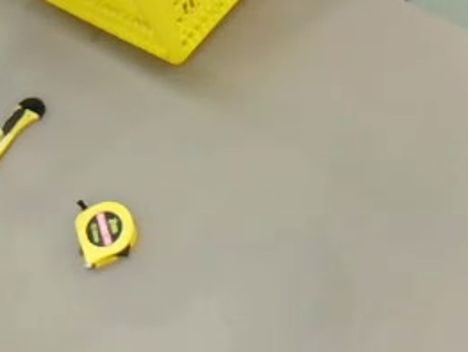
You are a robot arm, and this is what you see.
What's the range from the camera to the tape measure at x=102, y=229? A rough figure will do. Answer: 65 cm
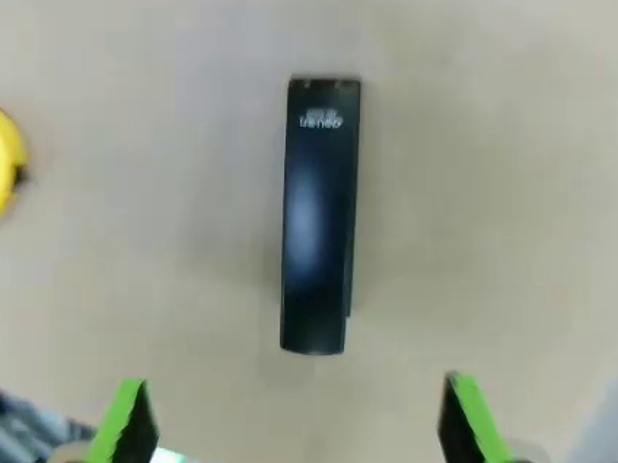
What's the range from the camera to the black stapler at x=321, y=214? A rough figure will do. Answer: 21 cm
